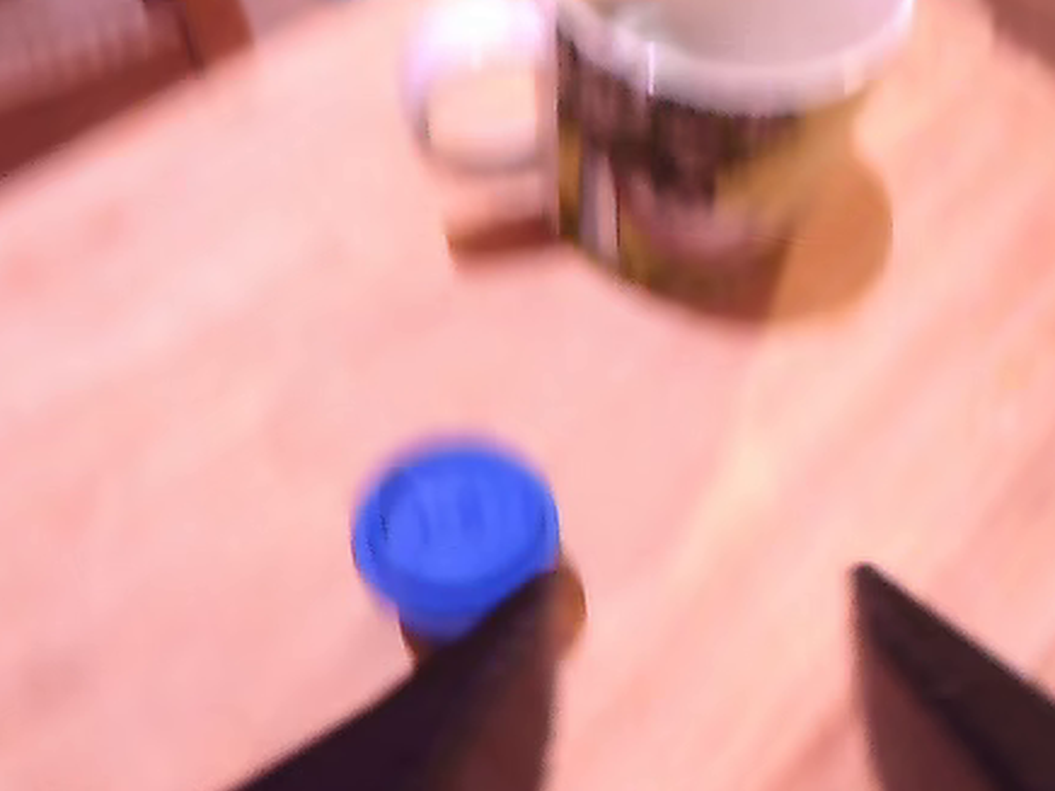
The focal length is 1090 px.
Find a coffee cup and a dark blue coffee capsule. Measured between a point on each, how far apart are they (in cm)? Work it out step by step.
Coffee cup: at (712, 39), depth ≈ 27.8 cm
Dark blue coffee capsule: at (453, 533), depth ≈ 19.0 cm
Difference across the image ≈ 12.2 cm
Depth difference = 27.8 − 19.0 = 8.8 cm
Distance = √(difference across the image² + depth difference²) = √(12.2² + 8.8²) = 15.0 cm
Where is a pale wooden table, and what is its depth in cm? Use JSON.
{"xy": [146, 499], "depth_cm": 22.4}
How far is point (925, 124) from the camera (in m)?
0.314
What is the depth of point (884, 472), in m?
0.254
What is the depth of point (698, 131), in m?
0.217
